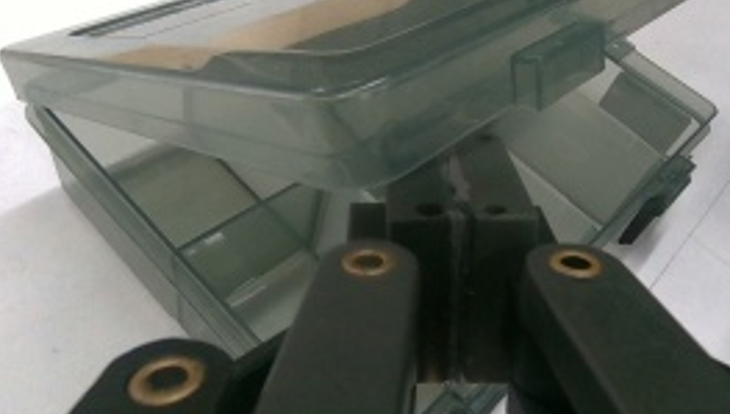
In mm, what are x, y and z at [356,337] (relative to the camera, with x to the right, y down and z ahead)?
(-1, 14, 66)

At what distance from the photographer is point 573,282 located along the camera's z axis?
2.96 inches

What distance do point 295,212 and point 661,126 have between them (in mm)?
158

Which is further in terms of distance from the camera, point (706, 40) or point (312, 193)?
point (706, 40)

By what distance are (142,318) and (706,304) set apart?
0.640ft

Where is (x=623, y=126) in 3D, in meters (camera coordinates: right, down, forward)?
(0.089, -0.028, 0.204)

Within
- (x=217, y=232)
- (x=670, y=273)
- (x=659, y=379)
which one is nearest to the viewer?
(x=659, y=379)

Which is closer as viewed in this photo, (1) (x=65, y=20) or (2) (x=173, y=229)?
(2) (x=173, y=229)

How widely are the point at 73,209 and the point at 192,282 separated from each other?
0.268 ft

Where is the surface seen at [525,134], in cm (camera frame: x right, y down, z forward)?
(6.2, -2.7, 22.8)

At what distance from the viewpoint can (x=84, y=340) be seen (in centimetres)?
16.3

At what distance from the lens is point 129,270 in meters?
0.179

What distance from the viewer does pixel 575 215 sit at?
0.173m

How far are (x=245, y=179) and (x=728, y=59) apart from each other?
0.296m

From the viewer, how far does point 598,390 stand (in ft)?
0.194

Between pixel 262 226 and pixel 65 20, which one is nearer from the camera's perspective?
pixel 262 226

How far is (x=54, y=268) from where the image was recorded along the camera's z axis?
174 millimetres

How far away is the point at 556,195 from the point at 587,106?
0.171ft

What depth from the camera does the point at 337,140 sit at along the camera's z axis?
8.6 centimetres

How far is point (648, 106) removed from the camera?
240 mm

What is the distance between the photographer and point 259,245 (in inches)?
6.60

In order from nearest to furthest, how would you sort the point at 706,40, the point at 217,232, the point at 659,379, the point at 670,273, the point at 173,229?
the point at 659,379 < the point at 217,232 < the point at 173,229 < the point at 670,273 < the point at 706,40

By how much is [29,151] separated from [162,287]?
76 millimetres
